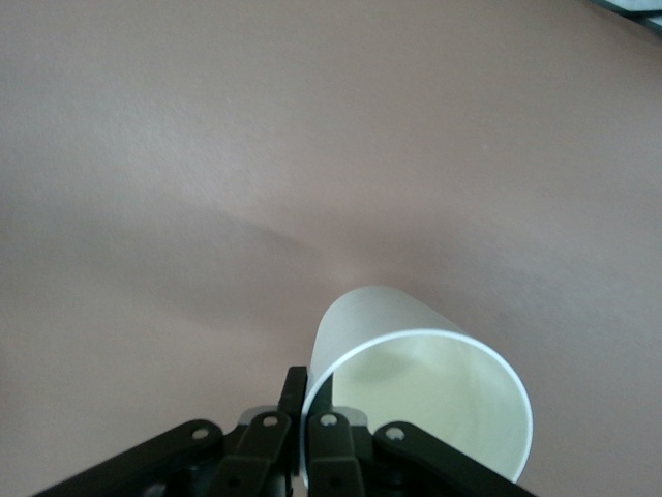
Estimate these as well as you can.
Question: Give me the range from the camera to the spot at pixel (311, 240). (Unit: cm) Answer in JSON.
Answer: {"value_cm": 27.8}

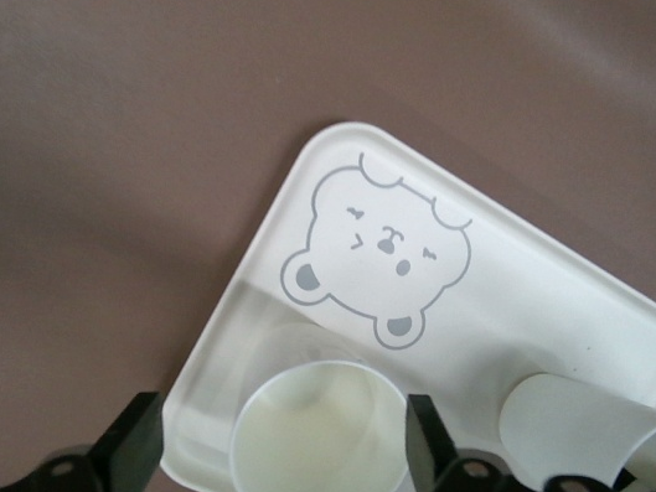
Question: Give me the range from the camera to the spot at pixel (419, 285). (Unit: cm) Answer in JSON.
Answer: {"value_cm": 28.1}

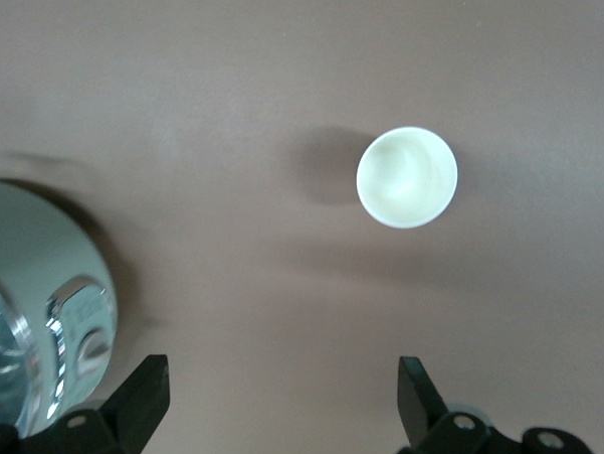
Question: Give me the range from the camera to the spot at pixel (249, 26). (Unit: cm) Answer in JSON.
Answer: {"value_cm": 35.5}

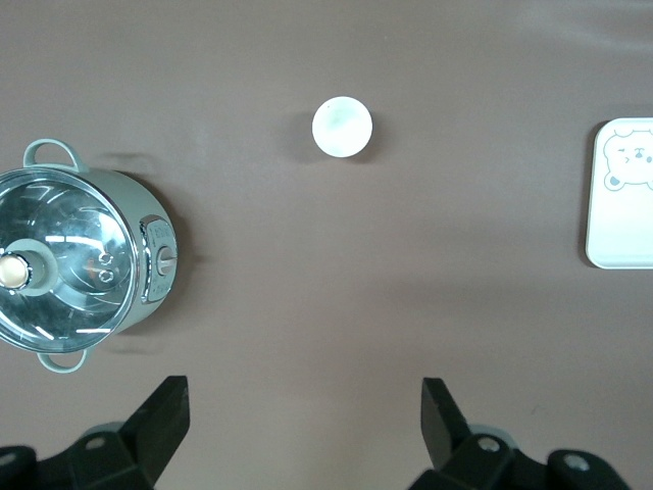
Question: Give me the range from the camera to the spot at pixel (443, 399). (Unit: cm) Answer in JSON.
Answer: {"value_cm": 13.1}

